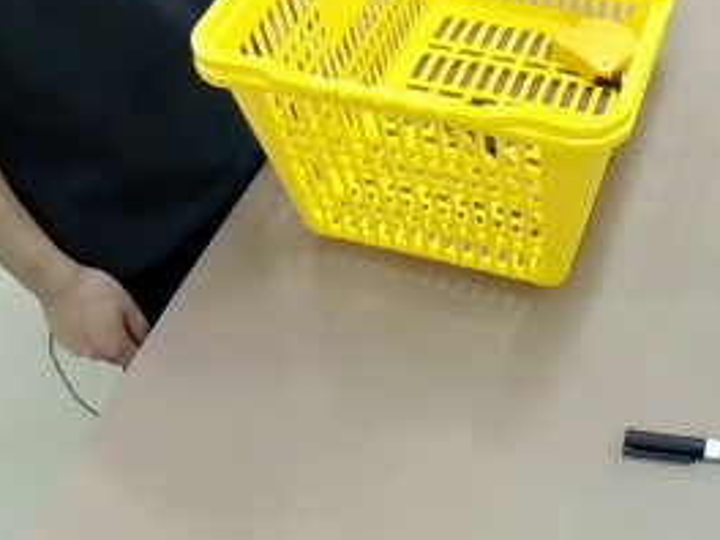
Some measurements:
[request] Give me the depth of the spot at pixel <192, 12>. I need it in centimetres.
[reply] 79.7 centimetres
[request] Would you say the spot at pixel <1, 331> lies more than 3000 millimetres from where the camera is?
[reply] No
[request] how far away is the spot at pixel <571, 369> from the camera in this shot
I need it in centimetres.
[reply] 62.1 centimetres
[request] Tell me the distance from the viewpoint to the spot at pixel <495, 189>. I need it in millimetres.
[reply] 574 millimetres
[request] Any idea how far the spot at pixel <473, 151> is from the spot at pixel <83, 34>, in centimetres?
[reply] 35.5 centimetres
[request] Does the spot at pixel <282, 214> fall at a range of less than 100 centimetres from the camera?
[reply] Yes
